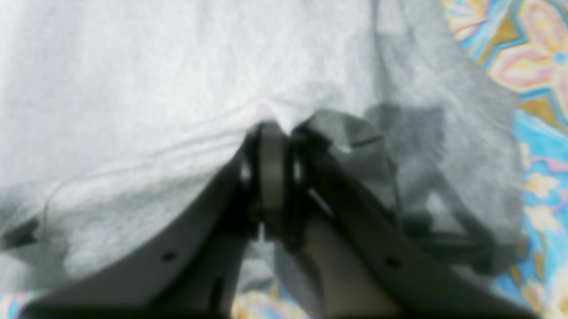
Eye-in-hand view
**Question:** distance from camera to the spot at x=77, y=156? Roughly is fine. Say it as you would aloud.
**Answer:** twenty centimetres

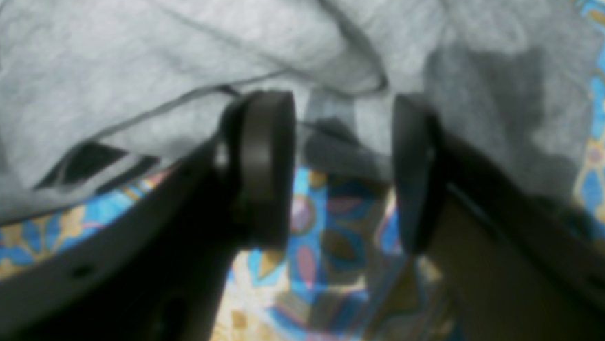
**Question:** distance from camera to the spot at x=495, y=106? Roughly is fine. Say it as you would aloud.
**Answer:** fourteen centimetres

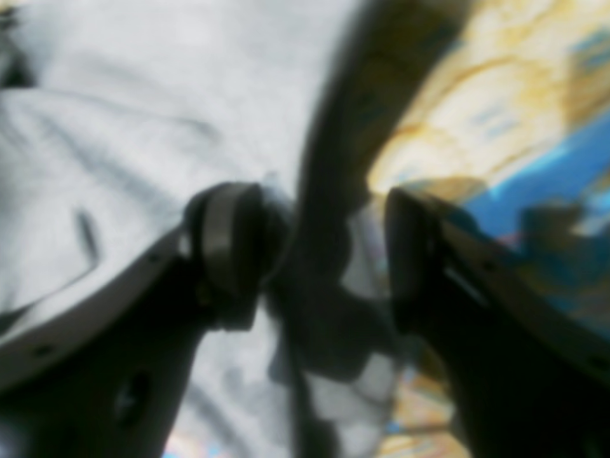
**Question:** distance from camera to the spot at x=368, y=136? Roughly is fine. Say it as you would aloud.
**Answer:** eleven centimetres

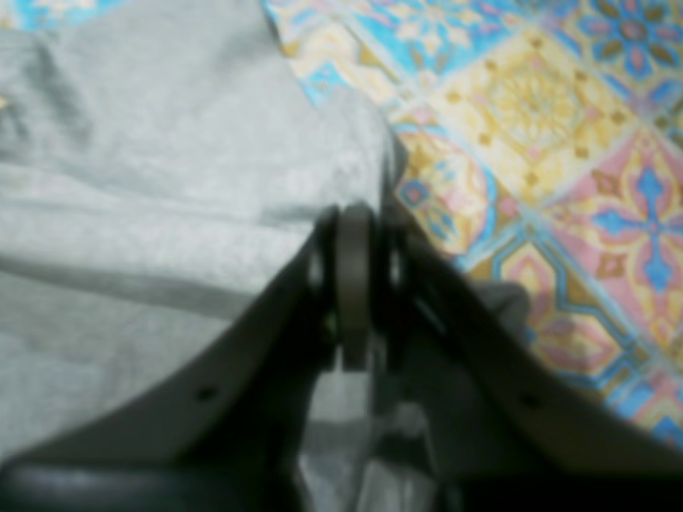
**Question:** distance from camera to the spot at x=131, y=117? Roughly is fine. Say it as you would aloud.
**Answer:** twenty-one centimetres

